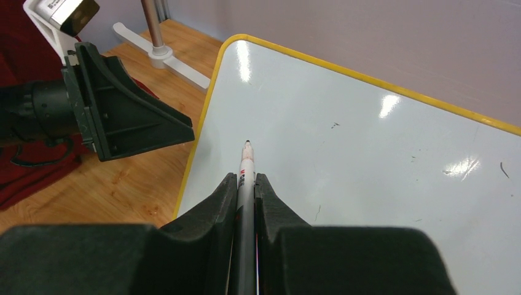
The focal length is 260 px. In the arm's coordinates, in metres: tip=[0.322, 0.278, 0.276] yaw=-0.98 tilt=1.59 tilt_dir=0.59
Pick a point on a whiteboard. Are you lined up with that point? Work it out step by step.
Whiteboard: at (373, 160)
Spot straight below the gripper: (247, 180)
Gap right in the picture ≈ 0.114 m
Gap up in the picture ≈ 0.066 m
Picture right, in the arm's axes = (cos(yaw), sin(yaw)) = (cos(-0.98), sin(-0.98)) = (0.557, -0.830)
Picture up, in the arm's axes = (-sin(yaw), cos(yaw)) = (0.830, 0.557)
Move = gap right × picture right + gap up × picture up = 0.114 × (0.557, -0.830) + 0.066 × (0.830, 0.557) = (0.118, -0.058) m
New position = tip + move = (0.322, 0.278) + (0.118, -0.058) = (0.440, 0.220) m
Distance to move = √(0.118² + (-0.058)²) = 0.131 m
Lined up (within 0.02 m)? 0.131 ≥ 0.02, so no
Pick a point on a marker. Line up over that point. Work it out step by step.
Marker: at (243, 271)
Spot straight below the gripper: (247, 180)
Gap right in the picture ≈ 0.000 m
Gap up in the picture ≈ -0.056 m
Picture right, in the arm's axes = (cos(yaw), sin(yaw)) = (cos(-0.98), sin(-0.98)) = (0.557, -0.830)
Picture up, in the arm's axes = (-sin(yaw), cos(yaw)) = (0.830, 0.557)
Move = gap right × picture right + gap up × picture up = 0.000 × (0.557, -0.830) + (-0.056) × (0.830, 0.557) = (-0.046, -0.031) m
New position = tip + move = (0.322, 0.278) + (-0.046, -0.031) = (0.276, 0.247) m
Distance to move = √((-0.046)² + (-0.031)²) = 0.055 m
Lined up before the move (within 0.02 m)? 0.055 ≥ 0.02, so no
